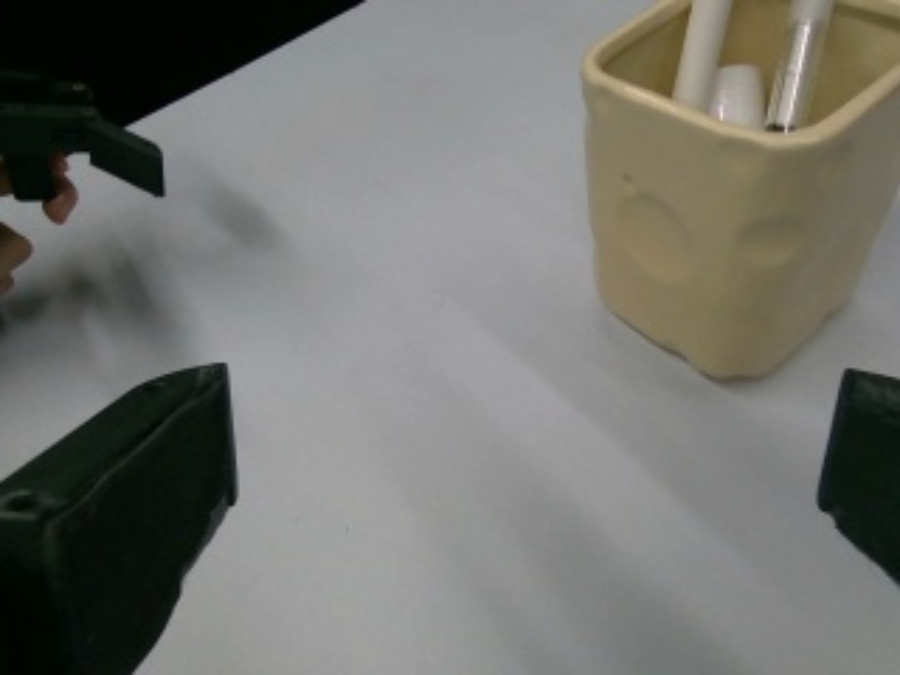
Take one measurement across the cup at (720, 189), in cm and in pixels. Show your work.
Actual span ≈ 9.5 cm
Edge pixels: (589, 189), (895, 189)
Apparent span = 895 - 589 = 306 px
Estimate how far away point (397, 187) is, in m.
0.355
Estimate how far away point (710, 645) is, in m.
0.177
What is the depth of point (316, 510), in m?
0.235
